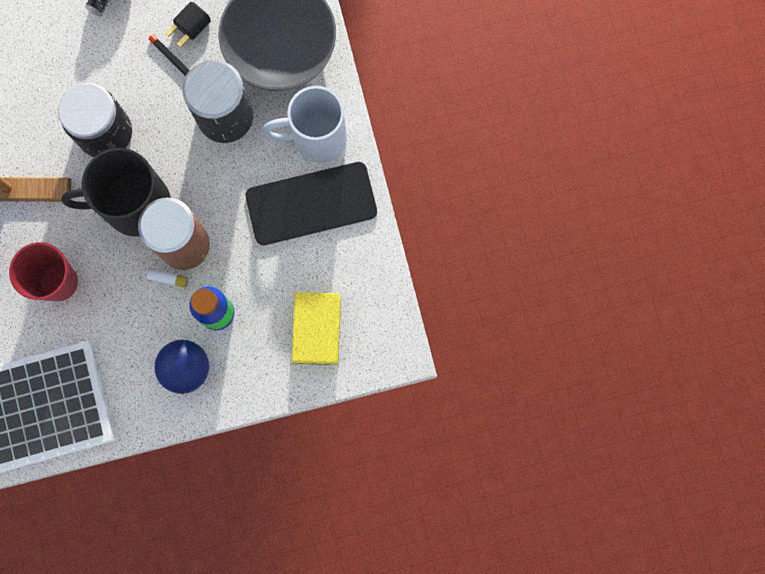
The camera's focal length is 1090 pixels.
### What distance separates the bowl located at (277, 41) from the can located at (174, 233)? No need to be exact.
1 foot

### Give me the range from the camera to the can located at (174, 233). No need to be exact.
4 feet

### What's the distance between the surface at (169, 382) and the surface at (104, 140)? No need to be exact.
1 foot

